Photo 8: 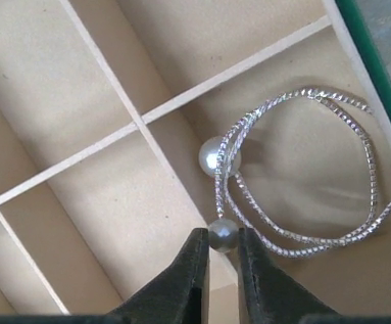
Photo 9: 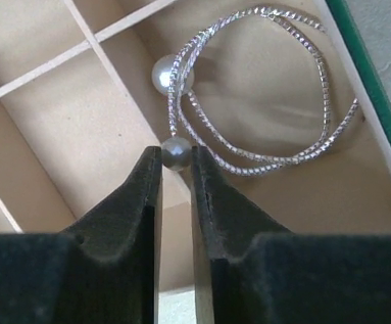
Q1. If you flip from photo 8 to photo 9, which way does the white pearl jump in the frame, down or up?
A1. Up

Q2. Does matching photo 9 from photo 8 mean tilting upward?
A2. No

